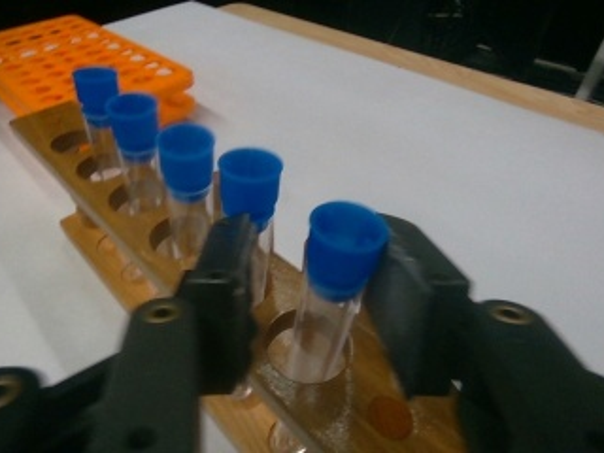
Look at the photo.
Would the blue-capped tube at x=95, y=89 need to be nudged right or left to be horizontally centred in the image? right
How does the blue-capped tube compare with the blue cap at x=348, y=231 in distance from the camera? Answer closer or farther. farther
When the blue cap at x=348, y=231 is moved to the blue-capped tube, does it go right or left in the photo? left
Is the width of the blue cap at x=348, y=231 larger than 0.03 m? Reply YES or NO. NO
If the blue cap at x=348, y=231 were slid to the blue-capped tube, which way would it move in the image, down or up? up
